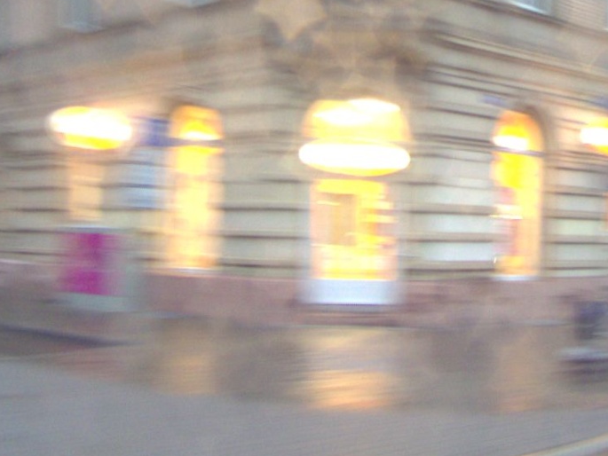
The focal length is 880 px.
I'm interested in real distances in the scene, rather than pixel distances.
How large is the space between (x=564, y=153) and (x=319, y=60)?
505 cm

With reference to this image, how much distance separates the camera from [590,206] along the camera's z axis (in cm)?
1634

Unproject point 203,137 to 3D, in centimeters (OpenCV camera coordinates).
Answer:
(-177, -156, 1593)

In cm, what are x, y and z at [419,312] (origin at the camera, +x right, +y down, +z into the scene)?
(184, 129, 1384)

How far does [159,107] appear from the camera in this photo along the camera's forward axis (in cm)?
1622

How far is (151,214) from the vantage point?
16.4 m

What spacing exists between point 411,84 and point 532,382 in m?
6.12

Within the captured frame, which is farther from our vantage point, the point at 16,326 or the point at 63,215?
the point at 63,215

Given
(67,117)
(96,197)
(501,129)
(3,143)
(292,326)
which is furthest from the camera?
(3,143)

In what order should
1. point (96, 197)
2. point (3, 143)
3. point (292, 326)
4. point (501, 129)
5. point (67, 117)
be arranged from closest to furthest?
point (292, 326), point (501, 129), point (67, 117), point (96, 197), point (3, 143)

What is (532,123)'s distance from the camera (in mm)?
16076

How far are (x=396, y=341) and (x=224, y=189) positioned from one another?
4490 millimetres

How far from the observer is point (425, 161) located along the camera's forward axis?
45.9ft

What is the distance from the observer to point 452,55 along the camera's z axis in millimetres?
14072

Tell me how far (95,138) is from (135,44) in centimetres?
188

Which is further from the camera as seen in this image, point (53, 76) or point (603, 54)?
point (53, 76)

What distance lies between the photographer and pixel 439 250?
14.0 m

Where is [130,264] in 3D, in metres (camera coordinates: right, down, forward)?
(-3.14, 0.65, 16.23)

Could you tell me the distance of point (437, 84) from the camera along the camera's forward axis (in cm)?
1394

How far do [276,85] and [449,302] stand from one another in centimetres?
432

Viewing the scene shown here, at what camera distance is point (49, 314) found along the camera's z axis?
51.8 feet

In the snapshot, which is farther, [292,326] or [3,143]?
[3,143]

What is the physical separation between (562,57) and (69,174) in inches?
400
